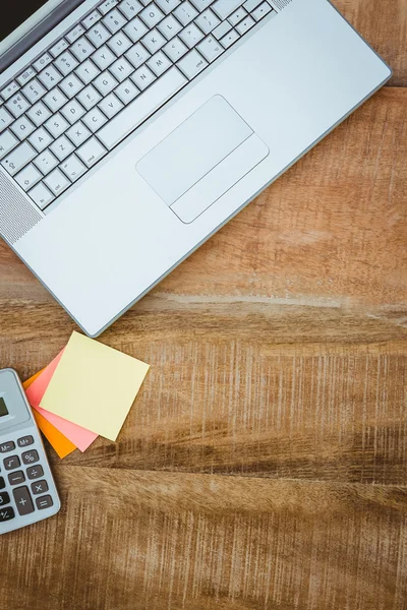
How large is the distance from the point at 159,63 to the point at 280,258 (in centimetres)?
25

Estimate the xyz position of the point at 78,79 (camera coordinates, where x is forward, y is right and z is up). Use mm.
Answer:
(611, -130, 235)

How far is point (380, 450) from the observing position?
0.67 m

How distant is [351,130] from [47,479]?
53 cm

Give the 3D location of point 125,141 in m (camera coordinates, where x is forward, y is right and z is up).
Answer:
(0.62, -0.08, 0.17)

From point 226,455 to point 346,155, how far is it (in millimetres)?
372

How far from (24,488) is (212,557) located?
23cm

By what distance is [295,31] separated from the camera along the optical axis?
0.62 m

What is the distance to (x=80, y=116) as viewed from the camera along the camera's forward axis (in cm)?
61

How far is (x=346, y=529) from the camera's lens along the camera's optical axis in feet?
2.19

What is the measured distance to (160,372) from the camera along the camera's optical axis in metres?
0.68

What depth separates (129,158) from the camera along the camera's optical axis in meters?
0.62

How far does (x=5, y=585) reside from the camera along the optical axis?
2.22 feet

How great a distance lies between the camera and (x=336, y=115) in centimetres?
63

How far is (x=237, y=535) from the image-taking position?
0.67 m

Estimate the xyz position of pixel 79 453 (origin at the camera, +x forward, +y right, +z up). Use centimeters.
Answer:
(68, -14, -17)

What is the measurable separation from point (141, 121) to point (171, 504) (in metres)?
0.43

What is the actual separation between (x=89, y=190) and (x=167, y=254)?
0.35 ft
